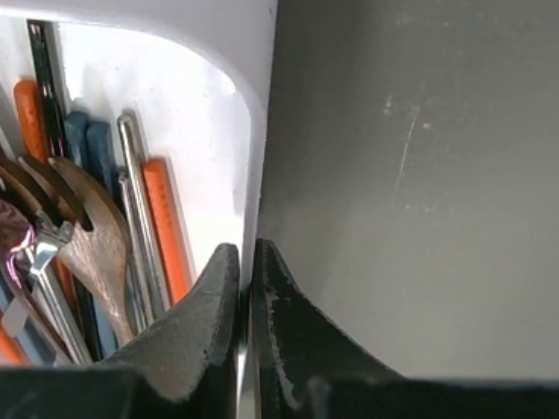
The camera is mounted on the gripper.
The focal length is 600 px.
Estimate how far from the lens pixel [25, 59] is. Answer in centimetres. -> about 12.5 cm
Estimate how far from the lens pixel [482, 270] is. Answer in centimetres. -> about 17.9 cm
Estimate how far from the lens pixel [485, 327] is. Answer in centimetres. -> about 21.2 cm
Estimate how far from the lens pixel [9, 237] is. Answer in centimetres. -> about 15.9 cm
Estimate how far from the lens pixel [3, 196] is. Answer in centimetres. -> about 14.9 cm
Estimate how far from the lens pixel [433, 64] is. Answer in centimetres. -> about 11.4 cm
